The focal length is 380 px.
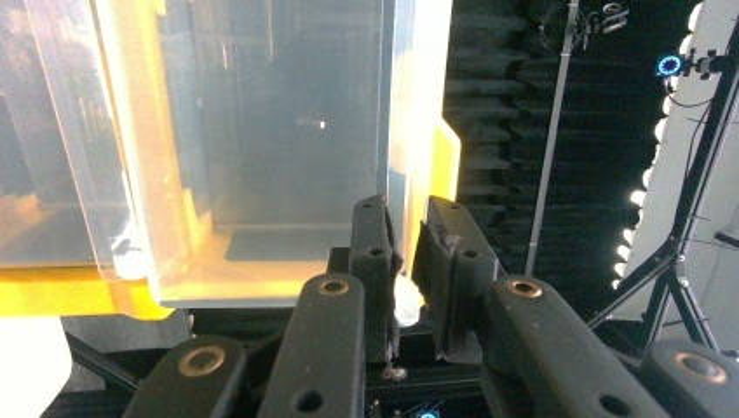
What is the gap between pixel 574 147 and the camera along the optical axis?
2.18 metres

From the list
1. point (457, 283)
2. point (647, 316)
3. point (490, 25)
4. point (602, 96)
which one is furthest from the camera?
point (602, 96)

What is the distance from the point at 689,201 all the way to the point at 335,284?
1.58m

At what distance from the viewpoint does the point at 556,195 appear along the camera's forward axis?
88.81 inches

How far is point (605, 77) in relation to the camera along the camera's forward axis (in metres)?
2.08

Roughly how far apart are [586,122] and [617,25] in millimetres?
509

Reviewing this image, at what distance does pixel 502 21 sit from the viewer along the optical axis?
1953 mm

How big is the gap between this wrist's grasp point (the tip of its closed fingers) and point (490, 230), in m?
2.29

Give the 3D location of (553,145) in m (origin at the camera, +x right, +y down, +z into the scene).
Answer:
(1.044, -0.356, 2.137)

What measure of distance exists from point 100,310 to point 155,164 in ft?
0.20

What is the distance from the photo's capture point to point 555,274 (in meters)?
2.43

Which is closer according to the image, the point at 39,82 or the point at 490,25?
the point at 39,82

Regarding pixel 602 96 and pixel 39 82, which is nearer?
pixel 39 82

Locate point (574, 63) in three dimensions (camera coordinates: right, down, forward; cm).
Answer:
(110.5, -78.0, 202.6)

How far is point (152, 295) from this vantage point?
139mm

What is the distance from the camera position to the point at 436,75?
107 millimetres

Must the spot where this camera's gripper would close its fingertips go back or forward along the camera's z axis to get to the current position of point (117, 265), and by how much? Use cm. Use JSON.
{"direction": "forward", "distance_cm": 2.0}

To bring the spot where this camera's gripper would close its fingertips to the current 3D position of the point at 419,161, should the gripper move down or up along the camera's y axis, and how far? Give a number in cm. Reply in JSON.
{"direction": "up", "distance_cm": 2.0}

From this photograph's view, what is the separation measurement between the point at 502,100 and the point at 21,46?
2205 mm

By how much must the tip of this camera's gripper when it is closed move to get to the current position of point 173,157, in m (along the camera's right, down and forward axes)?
(-0.078, -0.024, 0.021)

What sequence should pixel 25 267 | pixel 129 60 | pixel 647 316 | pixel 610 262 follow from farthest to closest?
1. pixel 610 262
2. pixel 647 316
3. pixel 25 267
4. pixel 129 60

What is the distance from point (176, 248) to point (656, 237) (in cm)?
289.1

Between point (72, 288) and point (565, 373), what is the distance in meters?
0.16

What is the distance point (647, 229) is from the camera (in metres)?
2.39

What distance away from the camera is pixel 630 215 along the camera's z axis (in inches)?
93.65

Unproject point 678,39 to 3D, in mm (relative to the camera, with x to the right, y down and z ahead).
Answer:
(1704, -931, 2070)

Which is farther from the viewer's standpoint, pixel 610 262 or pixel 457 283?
pixel 610 262
